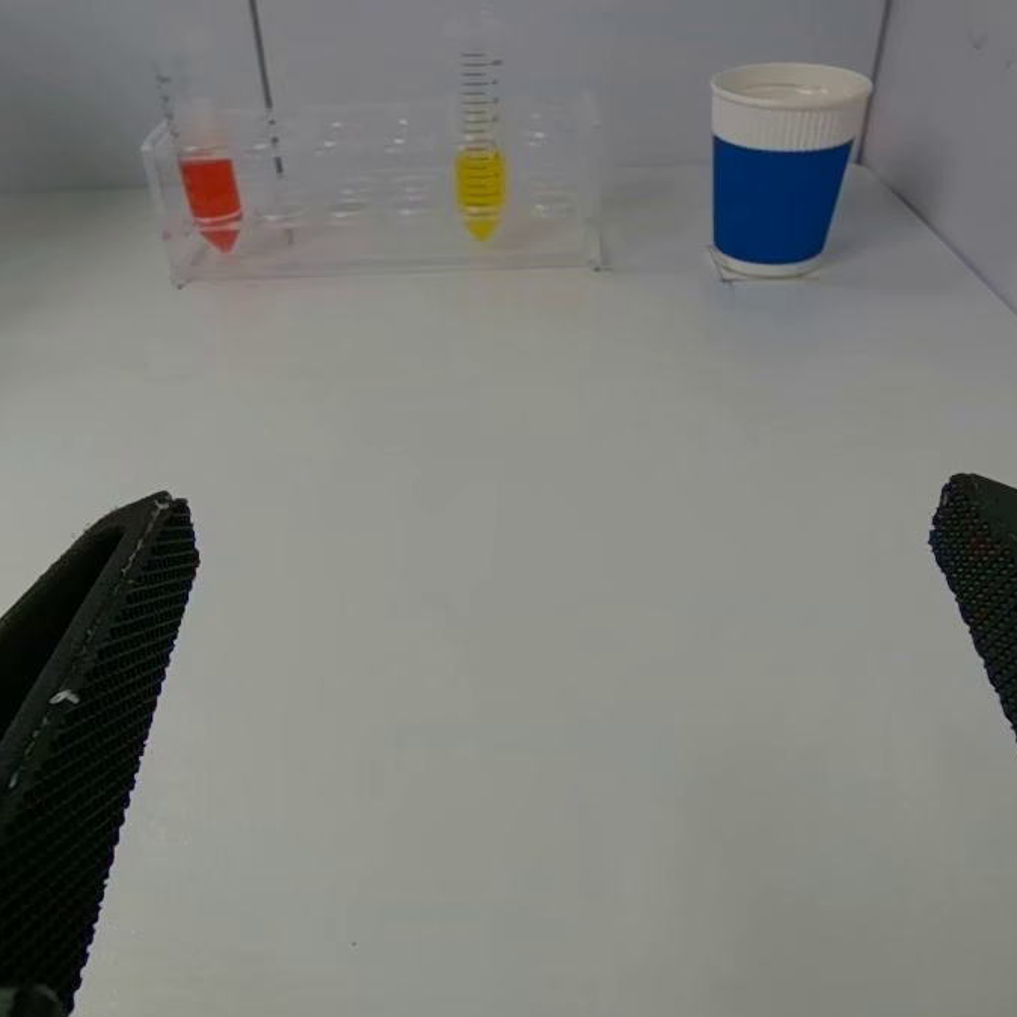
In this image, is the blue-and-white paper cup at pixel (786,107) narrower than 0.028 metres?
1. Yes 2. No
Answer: 2
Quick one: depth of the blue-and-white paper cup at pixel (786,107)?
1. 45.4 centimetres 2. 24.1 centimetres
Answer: 1
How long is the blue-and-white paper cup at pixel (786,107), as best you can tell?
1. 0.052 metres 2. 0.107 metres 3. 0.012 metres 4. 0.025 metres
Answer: 2
